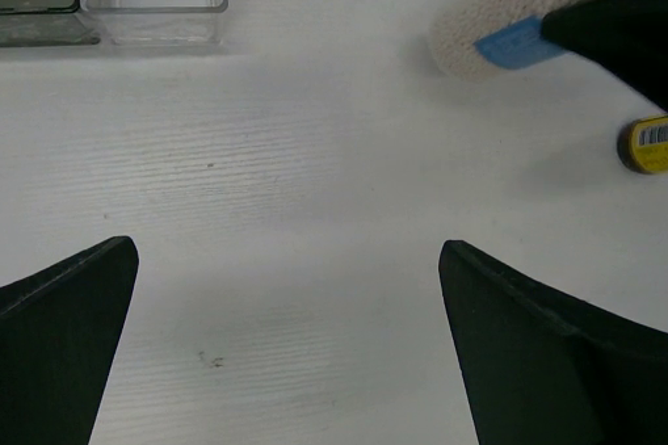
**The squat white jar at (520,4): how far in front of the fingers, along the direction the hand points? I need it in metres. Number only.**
0.129

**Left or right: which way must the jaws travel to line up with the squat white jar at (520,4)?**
right

